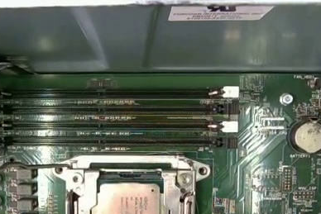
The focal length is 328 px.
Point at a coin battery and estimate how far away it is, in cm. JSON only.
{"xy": [308, 136], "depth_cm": 20.3}
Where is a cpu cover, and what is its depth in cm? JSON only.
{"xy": [128, 176], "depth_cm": 21.2}
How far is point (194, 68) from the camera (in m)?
0.203
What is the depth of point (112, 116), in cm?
21.2
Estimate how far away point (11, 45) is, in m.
0.155
